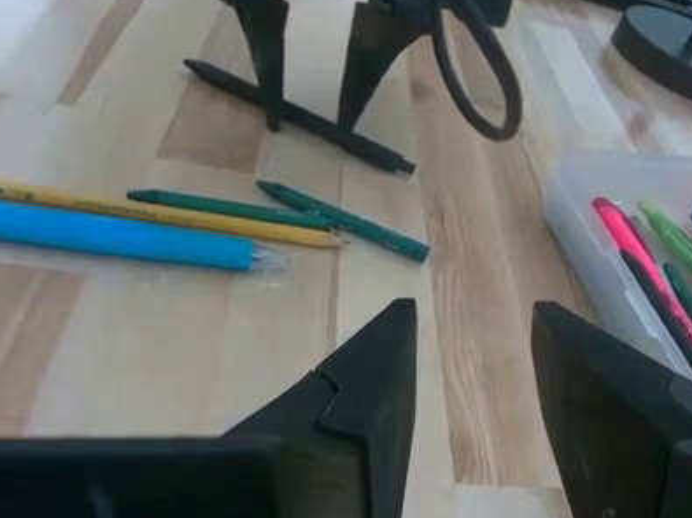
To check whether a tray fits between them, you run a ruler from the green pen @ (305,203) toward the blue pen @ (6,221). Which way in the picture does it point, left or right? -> left
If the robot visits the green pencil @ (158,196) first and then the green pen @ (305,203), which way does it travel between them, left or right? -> right
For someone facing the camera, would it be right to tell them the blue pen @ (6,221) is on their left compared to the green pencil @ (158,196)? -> no
